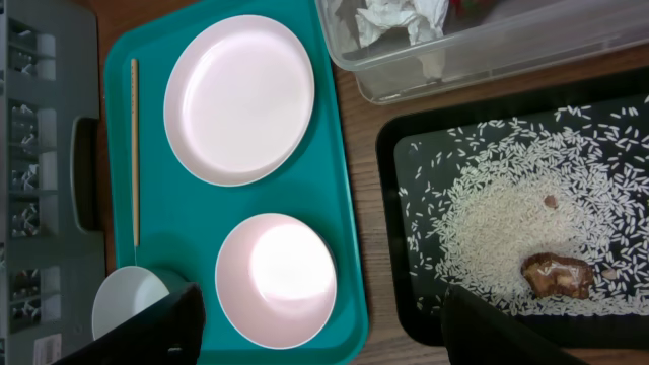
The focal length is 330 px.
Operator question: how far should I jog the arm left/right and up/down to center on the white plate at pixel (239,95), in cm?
9.4 centimeters left, then 0.5 centimeters up.
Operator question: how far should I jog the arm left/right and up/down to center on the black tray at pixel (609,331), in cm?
21.9 centimeters right, then 13.6 centimeters down.
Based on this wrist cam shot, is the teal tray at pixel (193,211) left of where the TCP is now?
Yes.
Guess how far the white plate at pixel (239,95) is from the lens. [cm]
Approx. 36.8 centimeters.
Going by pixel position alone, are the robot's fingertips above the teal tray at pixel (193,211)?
No.
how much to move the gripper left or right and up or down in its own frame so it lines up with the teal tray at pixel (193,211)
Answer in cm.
15.2 centimeters left, then 12.1 centimeters down.
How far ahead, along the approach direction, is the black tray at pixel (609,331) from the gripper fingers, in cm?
Approx. 10.9 centimeters.
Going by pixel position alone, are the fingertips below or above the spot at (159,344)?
Above.
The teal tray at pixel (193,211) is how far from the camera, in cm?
Approx. 38.5 centimeters.
